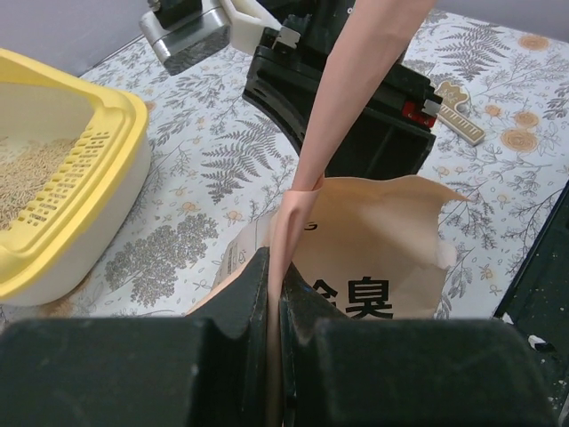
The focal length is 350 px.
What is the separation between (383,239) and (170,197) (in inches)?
13.08

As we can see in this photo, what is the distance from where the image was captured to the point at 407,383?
0.099ft

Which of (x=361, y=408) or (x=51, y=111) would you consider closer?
(x=361, y=408)

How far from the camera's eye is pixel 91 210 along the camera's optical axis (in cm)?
32.0

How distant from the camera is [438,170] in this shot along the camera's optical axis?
405 mm

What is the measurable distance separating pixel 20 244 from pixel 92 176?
0.084 meters

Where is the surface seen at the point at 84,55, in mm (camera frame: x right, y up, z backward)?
(-354, 295, -631)

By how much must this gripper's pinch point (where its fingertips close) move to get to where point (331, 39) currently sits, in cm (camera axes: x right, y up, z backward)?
(2.7, 10.1, -1.3)

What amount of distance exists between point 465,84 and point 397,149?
0.391 m

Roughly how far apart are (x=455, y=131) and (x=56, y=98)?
498mm

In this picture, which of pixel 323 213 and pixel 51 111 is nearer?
pixel 323 213

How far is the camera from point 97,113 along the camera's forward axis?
0.390 m

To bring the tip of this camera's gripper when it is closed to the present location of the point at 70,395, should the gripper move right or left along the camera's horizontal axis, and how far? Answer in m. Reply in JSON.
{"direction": "left", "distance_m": 0.016}

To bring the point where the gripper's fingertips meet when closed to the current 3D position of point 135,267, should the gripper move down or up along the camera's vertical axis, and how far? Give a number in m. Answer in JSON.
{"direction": "down", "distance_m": 0.037}

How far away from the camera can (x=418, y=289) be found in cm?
16.5

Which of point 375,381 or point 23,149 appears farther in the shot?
point 23,149

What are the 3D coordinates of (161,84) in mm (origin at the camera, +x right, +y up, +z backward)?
(-189, 215, -563)

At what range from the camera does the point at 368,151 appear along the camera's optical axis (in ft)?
0.602

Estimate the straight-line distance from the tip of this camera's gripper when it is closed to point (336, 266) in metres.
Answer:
0.029

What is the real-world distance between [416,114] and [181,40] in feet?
0.403

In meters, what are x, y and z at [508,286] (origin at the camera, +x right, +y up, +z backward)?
(0.215, -0.064, -0.321)

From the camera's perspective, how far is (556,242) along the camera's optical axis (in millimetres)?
342

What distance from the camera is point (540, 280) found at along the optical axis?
0.323 m

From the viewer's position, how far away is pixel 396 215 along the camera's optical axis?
5.57 inches

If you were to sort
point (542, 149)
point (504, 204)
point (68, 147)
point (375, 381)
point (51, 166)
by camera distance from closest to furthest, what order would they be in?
1. point (375, 381)
2. point (504, 204)
3. point (542, 149)
4. point (51, 166)
5. point (68, 147)

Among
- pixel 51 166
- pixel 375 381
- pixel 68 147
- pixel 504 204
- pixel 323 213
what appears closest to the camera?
pixel 375 381

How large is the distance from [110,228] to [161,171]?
0.109 m
